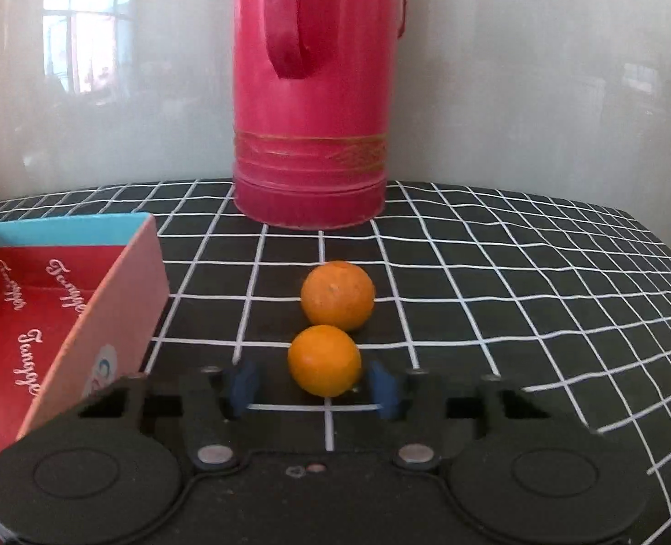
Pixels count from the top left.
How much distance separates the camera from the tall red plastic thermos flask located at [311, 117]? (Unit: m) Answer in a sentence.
From where the picture was taken, the tall red plastic thermos flask located at [311, 117] is about 0.235 m away.
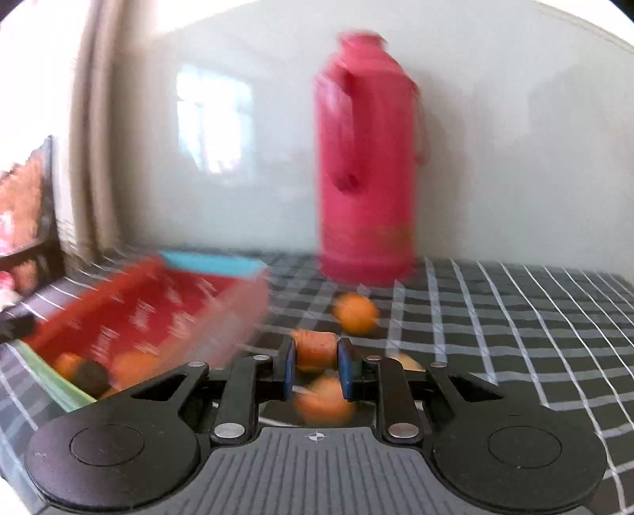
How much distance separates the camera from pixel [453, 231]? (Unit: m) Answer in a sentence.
From where the picture was taken, pixel [453, 231] is about 0.474 m away.
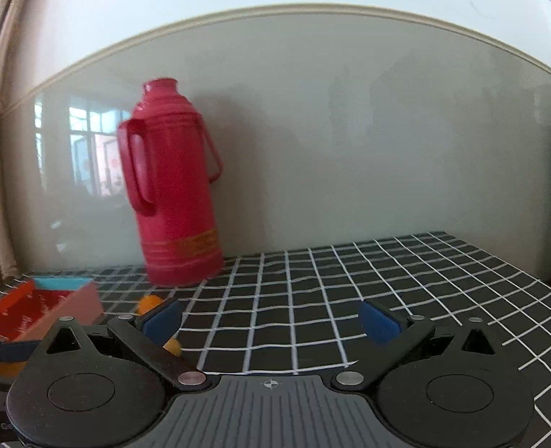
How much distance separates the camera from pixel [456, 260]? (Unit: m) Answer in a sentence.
From where the picture was taken, pixel [456, 260] is about 0.386 m away.
